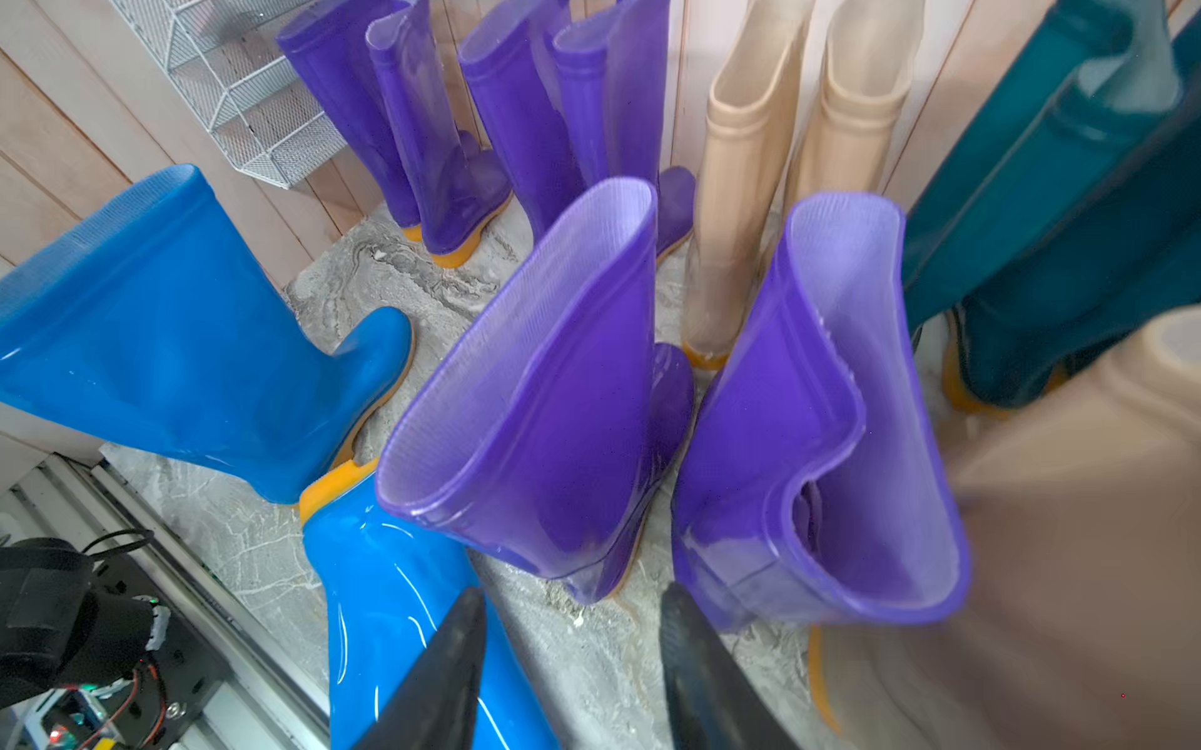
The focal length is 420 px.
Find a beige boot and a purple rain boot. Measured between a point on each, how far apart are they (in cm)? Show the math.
Beige boot: pixel (757, 84), depth ≈ 26.7 cm
Purple rain boot: pixel (540, 433), depth ≈ 16.5 cm
Offset across the image ≈ 23.3 cm
Depth offset = 26.7 − 16.5 = 10.2 cm
Total distance = √(offset across the image² + depth offset²) = √(23.3² + 10.2²) = 25.4 cm
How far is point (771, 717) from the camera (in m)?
0.06
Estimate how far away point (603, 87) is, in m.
0.33
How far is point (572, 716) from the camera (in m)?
0.31
